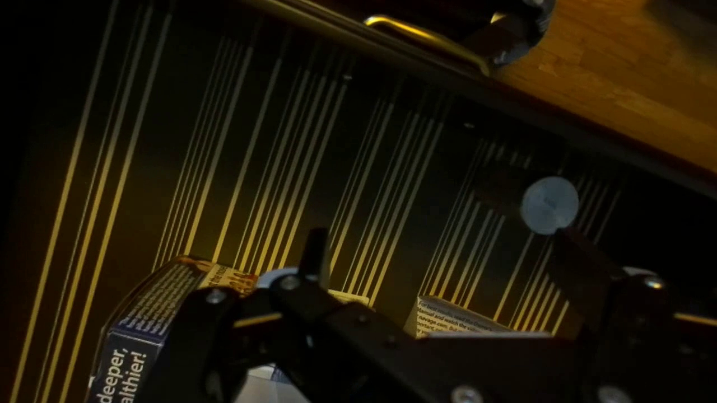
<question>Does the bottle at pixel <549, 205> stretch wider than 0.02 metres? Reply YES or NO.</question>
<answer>YES</answer>
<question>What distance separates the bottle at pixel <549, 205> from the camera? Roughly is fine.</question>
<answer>0.29 metres</answer>
